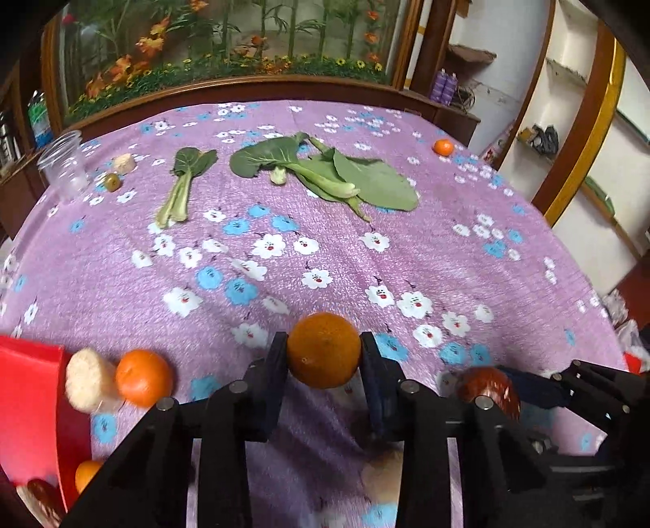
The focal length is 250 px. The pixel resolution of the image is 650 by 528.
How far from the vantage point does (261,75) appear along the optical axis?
2.797ft

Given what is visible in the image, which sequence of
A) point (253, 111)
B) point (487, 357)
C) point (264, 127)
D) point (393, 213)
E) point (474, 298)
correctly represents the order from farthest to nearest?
point (253, 111) → point (264, 127) → point (393, 213) → point (474, 298) → point (487, 357)

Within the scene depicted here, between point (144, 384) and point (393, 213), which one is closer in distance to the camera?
point (144, 384)

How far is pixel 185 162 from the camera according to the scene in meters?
0.237

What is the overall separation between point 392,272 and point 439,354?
0.072 metres

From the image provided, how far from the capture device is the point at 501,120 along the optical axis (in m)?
1.025

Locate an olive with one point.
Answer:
[113,181]

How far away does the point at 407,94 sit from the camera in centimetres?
106.8

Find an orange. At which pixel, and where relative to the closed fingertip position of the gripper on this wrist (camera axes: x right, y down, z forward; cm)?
(324, 350), offset (0.0, -0.3, -3.0)

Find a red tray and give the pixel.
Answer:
[28,402]

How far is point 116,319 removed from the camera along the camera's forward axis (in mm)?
128

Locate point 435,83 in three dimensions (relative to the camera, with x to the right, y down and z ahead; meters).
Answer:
(0.641, -1.097, 1.024)

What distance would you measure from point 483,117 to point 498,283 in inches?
64.47

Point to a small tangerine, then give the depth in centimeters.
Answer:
[443, 147], 37.0 centimeters

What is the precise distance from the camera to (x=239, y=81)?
2.617ft

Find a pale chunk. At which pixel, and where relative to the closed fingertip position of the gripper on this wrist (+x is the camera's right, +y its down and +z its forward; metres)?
(123, 163), offset (-0.265, -0.181, 0.095)

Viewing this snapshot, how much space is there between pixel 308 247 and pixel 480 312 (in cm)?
15.1

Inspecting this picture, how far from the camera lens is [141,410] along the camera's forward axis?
9.8 centimetres

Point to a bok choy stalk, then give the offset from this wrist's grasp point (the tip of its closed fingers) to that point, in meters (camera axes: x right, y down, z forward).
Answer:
(183, 186), offset (-0.145, -0.124, 0.085)

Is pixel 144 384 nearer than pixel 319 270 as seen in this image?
Yes

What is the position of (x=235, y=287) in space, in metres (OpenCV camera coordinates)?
(-0.059, 0.009, 0.158)

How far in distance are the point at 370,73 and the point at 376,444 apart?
4.824 ft

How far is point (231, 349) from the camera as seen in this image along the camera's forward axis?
13.3cm
